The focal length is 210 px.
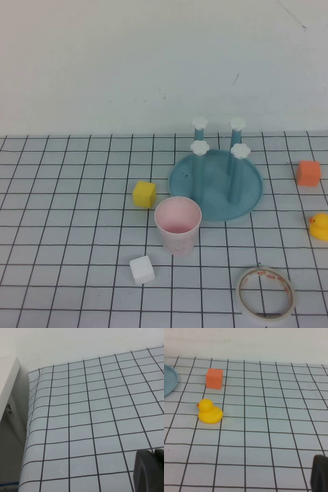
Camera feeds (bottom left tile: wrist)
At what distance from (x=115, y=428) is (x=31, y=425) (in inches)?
7.68

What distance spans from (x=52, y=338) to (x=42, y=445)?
376 millimetres

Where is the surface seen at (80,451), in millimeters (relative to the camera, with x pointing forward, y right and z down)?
(409, -2, 81)

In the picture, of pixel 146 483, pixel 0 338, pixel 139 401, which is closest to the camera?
pixel 146 483

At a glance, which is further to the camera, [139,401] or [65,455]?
[139,401]

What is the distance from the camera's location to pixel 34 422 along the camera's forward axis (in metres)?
0.497

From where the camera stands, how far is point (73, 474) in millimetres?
371

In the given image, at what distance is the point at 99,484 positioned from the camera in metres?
0.350

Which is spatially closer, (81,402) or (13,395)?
(81,402)

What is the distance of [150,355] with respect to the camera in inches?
26.34

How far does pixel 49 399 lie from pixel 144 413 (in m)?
0.247

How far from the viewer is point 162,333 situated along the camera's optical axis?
68.5 cm

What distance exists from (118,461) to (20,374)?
50.3 centimetres

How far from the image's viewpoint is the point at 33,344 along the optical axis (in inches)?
26.24

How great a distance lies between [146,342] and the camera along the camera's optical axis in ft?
2.296

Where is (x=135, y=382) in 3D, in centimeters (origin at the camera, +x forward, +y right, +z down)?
(57.0, 14.4, -7.5)

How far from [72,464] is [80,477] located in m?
0.032

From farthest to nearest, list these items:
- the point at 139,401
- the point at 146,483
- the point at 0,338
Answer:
the point at 0,338 → the point at 139,401 → the point at 146,483

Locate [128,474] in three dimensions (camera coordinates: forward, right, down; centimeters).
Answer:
(35.9, 7.8, 11.0)

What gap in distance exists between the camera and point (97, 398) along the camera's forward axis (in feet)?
1.760

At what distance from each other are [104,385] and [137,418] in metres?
0.159

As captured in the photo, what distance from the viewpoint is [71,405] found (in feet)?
1.733

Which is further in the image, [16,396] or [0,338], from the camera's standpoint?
[16,396]
